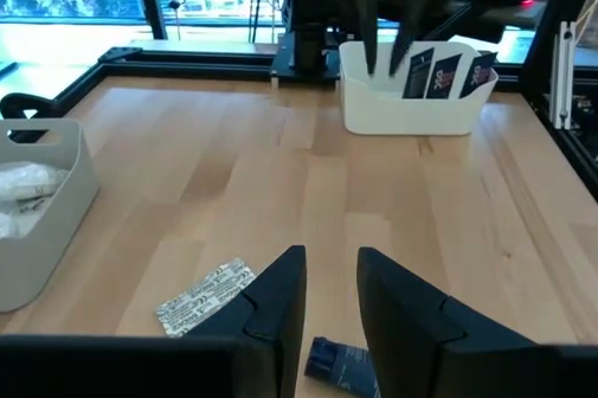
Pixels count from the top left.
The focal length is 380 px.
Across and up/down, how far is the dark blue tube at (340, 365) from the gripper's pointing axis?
It's 22mm to the right and 150mm down in the gripper's frame.
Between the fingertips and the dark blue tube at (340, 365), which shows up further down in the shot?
The dark blue tube at (340, 365) is further down in the shot.
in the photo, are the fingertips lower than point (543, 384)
No.
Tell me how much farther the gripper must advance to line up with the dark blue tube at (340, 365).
That'd be 117mm.
